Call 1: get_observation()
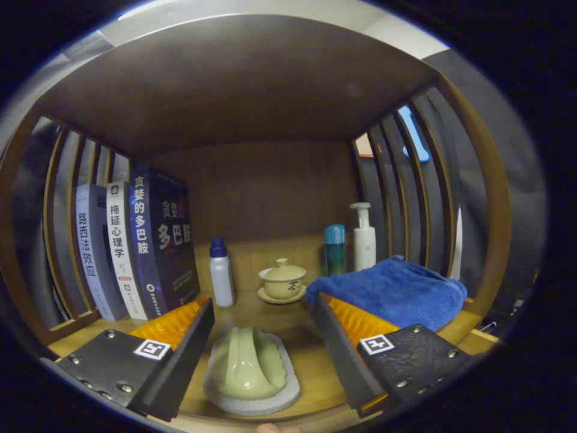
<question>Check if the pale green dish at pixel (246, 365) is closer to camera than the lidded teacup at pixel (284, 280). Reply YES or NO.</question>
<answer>YES</answer>
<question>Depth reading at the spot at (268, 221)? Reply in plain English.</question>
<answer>40.6 centimetres from the camera.</answer>
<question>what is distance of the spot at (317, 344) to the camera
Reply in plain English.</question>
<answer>About 18.1 centimetres.</answer>
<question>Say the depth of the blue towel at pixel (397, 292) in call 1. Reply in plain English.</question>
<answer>Looks like 19.9 centimetres.</answer>
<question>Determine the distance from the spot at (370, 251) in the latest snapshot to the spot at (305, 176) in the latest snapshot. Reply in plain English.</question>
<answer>Roughly 22.8 centimetres in a straight line.</answer>
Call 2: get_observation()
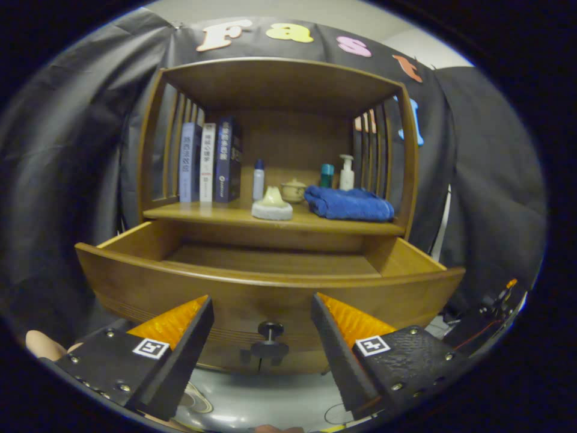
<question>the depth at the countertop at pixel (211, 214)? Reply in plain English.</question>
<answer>Depth: 34.8 centimetres.</answer>
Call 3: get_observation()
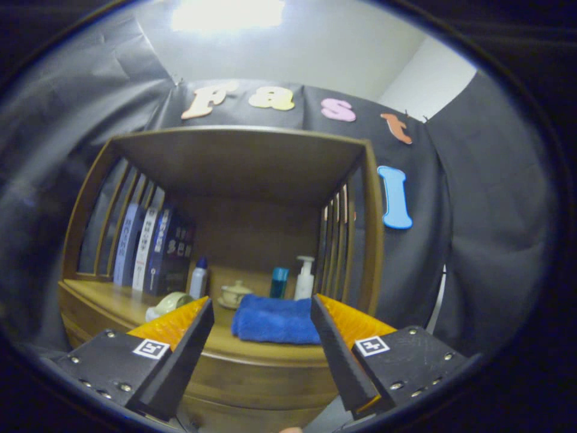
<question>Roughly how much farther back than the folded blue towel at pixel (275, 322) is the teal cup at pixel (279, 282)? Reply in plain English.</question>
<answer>That's about 21.9 centimetres.</answer>
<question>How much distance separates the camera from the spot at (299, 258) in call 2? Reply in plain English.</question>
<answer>I'd say 44.1 centimetres.</answer>
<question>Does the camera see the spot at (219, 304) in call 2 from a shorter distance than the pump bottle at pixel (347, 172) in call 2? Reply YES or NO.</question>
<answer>YES</answer>
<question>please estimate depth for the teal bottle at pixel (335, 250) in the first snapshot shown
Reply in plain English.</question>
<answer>I'd estimate 34.2 centimetres.</answer>
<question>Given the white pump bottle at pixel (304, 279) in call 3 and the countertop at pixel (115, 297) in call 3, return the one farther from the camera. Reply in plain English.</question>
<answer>The white pump bottle, I'd say.</answer>
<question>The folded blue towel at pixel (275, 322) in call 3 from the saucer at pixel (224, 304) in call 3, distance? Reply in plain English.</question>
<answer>I'd say 22.3 centimetres.</answer>
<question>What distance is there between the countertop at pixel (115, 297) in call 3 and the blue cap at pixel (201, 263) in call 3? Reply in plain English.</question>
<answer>Around 25.4 centimetres, point to point.</answer>
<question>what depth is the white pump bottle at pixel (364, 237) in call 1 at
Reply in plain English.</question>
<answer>I'd estimate 36.0 centimetres.</answer>
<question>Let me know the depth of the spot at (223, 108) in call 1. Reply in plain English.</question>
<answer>25.4 centimetres, roughly.</answer>
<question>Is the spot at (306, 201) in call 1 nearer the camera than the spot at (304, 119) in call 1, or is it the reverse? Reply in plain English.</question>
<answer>Looks like the spot at (304, 119) in call 1.</answer>
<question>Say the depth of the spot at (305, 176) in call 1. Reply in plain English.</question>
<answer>Somewhere near 42.7 centimetres.</answer>
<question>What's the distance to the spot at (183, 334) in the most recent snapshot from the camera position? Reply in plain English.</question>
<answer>Close to 7.6 centimetres.</answer>
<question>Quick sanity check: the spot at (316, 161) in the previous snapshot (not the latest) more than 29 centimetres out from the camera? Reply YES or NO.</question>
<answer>YES</answer>
